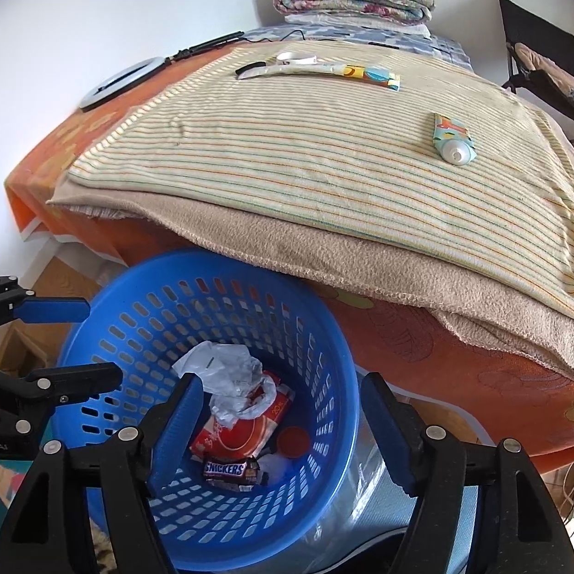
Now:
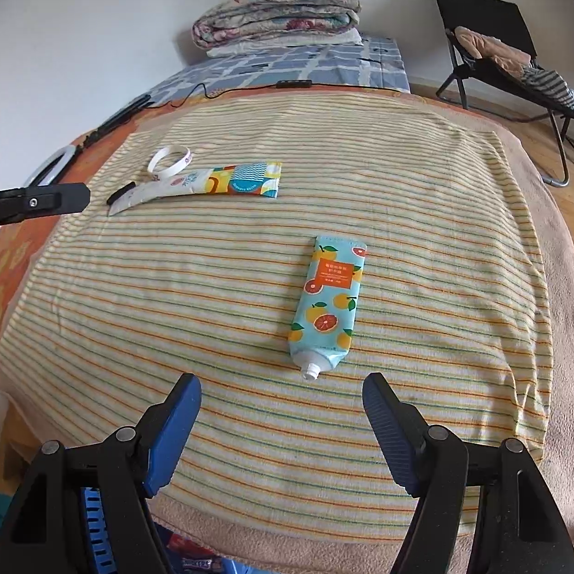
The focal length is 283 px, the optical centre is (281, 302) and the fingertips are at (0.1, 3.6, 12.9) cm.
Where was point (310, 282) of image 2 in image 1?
[439, 125]
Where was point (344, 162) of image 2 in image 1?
[442, 89]
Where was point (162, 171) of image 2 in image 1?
[293, 60]
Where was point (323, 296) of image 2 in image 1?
[451, 131]
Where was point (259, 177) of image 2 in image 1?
[386, 76]
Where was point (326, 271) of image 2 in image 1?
[449, 124]
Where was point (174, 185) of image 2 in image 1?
[313, 66]
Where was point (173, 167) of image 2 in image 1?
[303, 60]
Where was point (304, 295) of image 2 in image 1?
[438, 128]
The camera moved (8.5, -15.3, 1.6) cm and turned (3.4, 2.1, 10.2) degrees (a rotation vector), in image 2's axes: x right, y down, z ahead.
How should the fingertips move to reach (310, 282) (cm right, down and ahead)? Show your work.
In image 1: (439, 125)
Lens distortion: too large to triangulate
Depth ≈ 17.9 cm
Right of the camera = (x - centre x) × depth / focal length = (310 - 281) × 17.9 / 283 = 1.8 cm
Down from the camera = (y - centre y) × depth / focal length = (282 - 302) × 17.9 / 283 = -1.3 cm
Offset = (right, down, depth) - fingertips = (1.8, -1.3, 17.9) - (0.1, 3.6, 12.9) = (1.7, -4.9, 5.0) cm
Between the fingers? no
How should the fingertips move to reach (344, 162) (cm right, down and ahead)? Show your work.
In image 1: (442, 89)
Lens distortion: too large to triangulate
Depth ≈ 24.4 cm
Right of the camera ≈ 6.1 cm
Down from the camera ≈ -13.5 cm
Offset = (right, down, depth) - fingertips = (6.1, -13.5, 24.4) - (0.1, 3.6, 12.9) = (6.0, -17.1, 11.5) cm
Between the fingers? no
